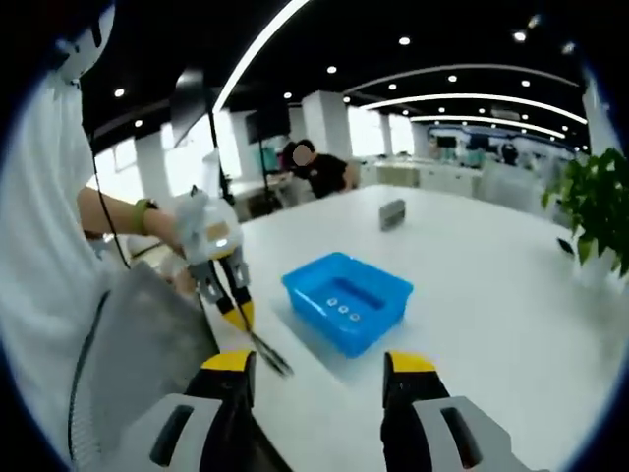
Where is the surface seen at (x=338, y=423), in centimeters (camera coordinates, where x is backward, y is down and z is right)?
(-15.7, 17.3, 2.1)

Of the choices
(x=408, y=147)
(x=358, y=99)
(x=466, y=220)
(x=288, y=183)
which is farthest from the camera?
(x=408, y=147)

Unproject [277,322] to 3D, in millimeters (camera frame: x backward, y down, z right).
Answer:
(-309, 110, -62)

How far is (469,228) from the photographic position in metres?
0.523

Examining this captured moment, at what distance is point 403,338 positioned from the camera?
0.803 ft

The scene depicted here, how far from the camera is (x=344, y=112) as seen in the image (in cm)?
350.8

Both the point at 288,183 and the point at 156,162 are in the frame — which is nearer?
the point at 288,183

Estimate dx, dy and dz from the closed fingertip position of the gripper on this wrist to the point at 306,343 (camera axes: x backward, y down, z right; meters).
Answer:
(-0.140, 0.064, -0.020)

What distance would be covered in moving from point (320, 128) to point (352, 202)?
10.766 feet

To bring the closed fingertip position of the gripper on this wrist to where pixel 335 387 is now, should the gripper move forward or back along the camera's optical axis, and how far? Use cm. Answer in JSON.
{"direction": "forward", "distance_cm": 7.2}

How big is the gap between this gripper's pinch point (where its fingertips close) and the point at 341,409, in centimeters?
11.6

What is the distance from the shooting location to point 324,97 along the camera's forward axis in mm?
3157

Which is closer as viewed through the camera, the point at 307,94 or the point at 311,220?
the point at 311,220

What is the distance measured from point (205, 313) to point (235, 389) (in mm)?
340

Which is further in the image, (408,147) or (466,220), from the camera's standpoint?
(408,147)

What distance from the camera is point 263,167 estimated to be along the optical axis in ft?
6.014

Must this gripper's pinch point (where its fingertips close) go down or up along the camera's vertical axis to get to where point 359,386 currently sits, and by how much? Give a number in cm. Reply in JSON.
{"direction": "down", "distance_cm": 9.0}

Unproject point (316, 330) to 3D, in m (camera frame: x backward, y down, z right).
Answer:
(-0.285, 0.114, -0.001)

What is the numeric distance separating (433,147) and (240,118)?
4573mm

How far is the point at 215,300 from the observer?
0.260 m

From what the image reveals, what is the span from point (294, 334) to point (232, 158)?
13.769ft

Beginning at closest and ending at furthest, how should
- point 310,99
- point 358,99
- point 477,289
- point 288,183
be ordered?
point 477,289 < point 288,183 < point 310,99 < point 358,99

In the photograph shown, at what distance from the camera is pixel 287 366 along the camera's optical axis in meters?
0.232

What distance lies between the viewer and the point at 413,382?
0.070 meters

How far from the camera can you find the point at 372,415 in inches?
6.24

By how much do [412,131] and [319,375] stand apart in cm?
709.1

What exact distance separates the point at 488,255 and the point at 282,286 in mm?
484
